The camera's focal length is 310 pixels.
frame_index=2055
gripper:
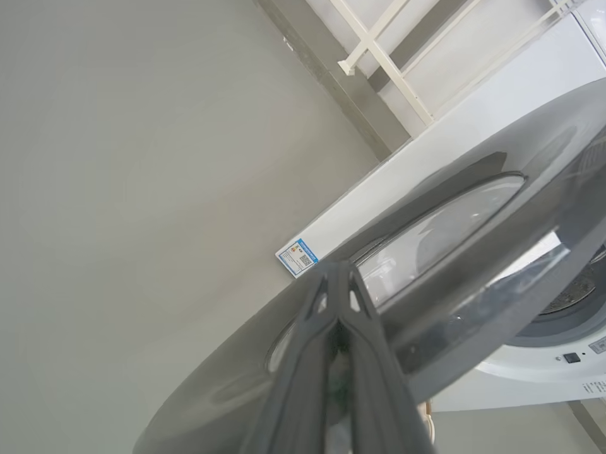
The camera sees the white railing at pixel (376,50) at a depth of 1.009 m.
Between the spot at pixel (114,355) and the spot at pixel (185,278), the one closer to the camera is the spot at pixel (114,355).
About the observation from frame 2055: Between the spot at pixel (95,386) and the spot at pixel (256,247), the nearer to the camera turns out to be the spot at pixel (95,386).
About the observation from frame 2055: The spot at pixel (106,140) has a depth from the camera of 0.628 m.
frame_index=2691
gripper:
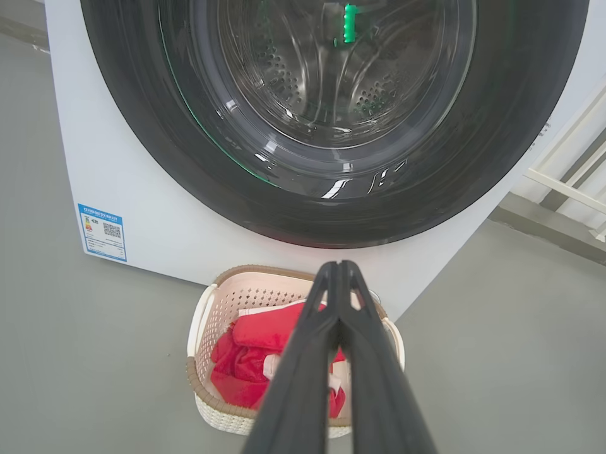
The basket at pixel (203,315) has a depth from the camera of 0.426 m.
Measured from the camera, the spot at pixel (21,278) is 0.490 m away.
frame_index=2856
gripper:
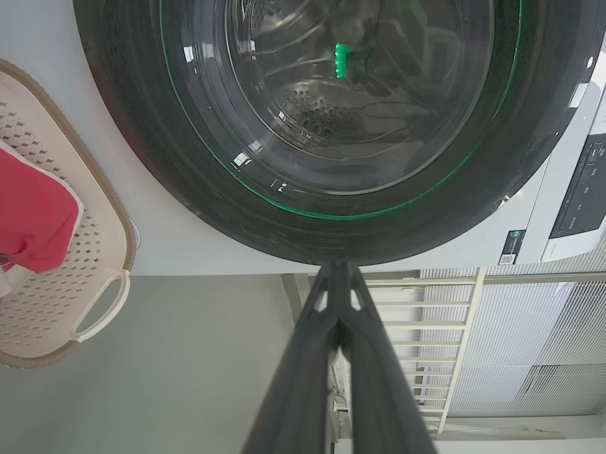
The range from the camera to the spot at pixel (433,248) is 0.375 m.
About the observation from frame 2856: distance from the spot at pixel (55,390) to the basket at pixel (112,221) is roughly 0.275 m
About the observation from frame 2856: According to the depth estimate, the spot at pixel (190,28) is 0.317 m from the camera.
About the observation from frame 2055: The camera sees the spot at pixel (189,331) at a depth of 0.594 m.
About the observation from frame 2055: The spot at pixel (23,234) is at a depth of 0.506 m.
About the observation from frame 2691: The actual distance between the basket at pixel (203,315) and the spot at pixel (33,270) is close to 0.297 m.
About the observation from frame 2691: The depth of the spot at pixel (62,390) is 0.409 m.
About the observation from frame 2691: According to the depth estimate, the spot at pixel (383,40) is 0.335 m from the camera.
